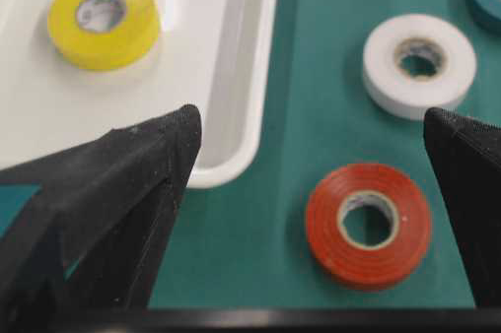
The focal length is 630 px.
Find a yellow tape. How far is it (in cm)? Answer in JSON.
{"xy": [104, 21], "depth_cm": 45.1}
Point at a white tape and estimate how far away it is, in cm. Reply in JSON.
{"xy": [419, 60], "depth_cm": 44.7}
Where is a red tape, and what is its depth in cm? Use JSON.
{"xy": [367, 268], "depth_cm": 35.3}
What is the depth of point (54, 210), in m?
0.09
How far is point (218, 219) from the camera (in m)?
0.39
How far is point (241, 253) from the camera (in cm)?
37.7
